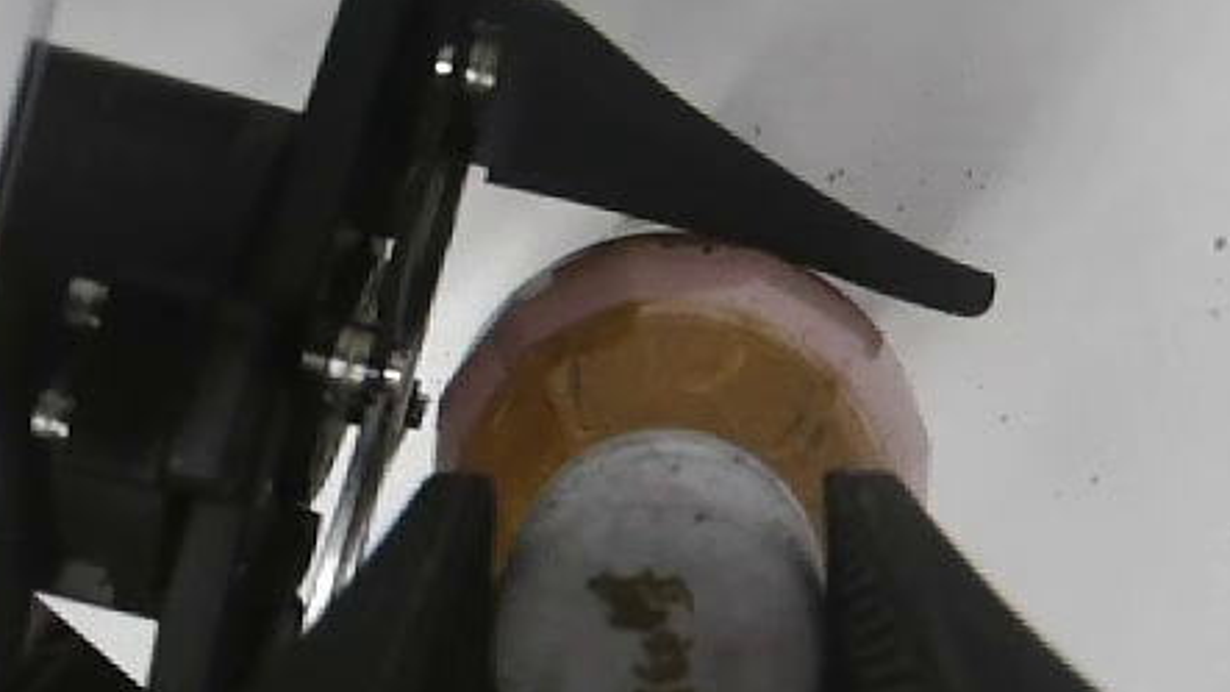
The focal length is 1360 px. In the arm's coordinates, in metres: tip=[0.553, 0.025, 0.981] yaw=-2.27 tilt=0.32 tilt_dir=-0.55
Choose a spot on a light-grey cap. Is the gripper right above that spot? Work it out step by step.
Light-grey cap: pixel (653, 626)
Where the gripper would land: (665, 580)
Gap right in the image ≈ -0.001 m
Gap up in the image ≈ -0.001 m
Image right, in the arm's axes = (cos(yaw), sin(yaw)) = (cos(-2.27), sin(-2.27)) = (-0.644, -0.765)
Image up, in the arm's axes = (-sin(yaw), cos(yaw)) = (0.765, -0.644)
Move = gap right × image right + gap up × image up = -0.001 × (-0.644, -0.765) + (-0.001) × (0.765, -0.644) = (0.000, 0.001) m
Target = tip + move = (0.553, 0.025) + (0.000, 0.001) = (0.553, 0.026) m
Distance to move = √(0.000² + 0.001²) = 0.001 m
Lined up (within 0.02 m)? 0.001 < 0.02, so yes
